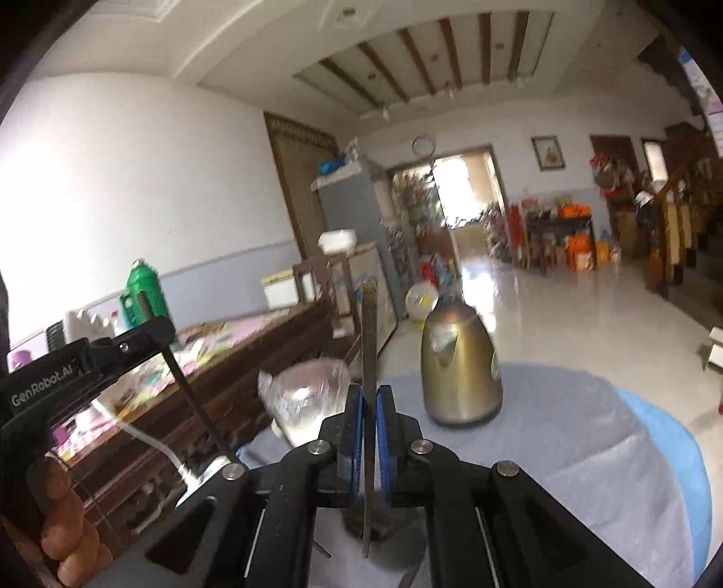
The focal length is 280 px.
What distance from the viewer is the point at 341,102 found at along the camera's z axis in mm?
2743

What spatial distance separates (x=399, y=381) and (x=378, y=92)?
365.0 centimetres

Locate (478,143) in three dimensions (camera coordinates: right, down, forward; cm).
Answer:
(179.3, -279.7, 350.6)

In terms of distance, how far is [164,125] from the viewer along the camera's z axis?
119.3 cm

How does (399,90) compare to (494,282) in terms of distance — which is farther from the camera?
(494,282)

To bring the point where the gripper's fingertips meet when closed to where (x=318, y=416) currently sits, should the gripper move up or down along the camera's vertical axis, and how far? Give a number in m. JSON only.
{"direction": "down", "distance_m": 0.127}

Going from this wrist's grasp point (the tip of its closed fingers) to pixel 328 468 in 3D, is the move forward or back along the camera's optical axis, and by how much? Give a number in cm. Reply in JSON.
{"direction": "back", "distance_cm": 5.7}

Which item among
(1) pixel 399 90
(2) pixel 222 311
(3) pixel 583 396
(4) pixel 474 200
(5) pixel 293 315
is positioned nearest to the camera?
(3) pixel 583 396

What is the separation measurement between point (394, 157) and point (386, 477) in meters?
4.892

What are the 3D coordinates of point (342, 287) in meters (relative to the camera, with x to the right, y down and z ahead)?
(-0.144, -0.192, 1.694)

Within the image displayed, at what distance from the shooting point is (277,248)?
7.498 feet

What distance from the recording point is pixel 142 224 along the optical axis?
1.165m

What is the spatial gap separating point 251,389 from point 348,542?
45.1cm

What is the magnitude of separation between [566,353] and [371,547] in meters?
1.871

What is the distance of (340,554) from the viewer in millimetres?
273

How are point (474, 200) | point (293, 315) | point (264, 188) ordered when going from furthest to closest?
point (474, 200) → point (264, 188) → point (293, 315)

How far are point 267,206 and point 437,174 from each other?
10.466ft

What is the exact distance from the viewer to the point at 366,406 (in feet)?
0.363

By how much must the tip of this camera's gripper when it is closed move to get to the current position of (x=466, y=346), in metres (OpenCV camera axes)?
(0.161, 0.007, 0.296)

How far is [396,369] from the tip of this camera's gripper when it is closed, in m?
1.946

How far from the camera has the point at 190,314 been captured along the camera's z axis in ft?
4.797

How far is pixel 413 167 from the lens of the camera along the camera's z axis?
4.049 metres

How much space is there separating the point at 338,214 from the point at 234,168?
1.312 metres

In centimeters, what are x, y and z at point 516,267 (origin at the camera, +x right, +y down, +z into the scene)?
(243.2, -83.7, 397.9)

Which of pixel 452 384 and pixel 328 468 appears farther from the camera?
pixel 452 384

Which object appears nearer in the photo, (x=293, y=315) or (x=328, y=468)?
(x=328, y=468)

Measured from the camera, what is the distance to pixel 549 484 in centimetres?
27.6
